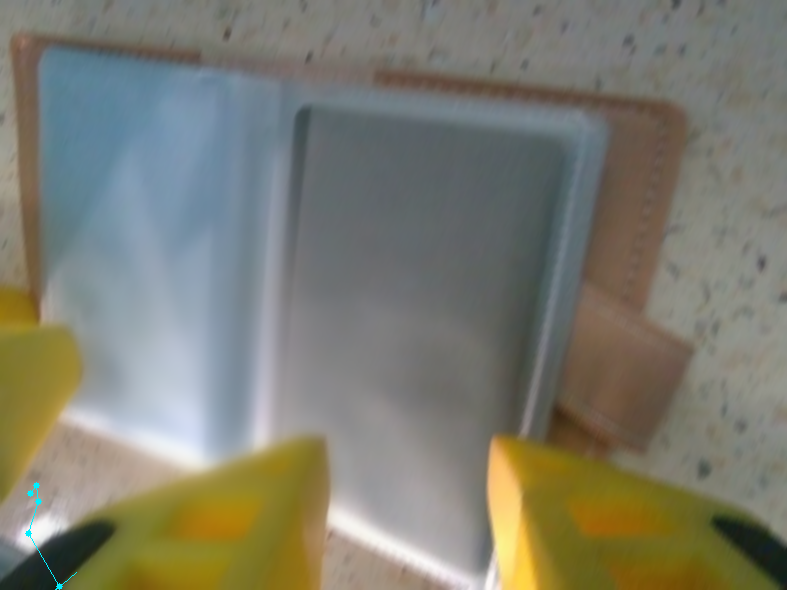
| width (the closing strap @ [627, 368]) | 0.02 m |
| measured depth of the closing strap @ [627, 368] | 0.10 m |
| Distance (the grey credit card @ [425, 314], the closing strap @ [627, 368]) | 0.04 m |
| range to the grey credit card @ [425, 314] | 0.11 m |
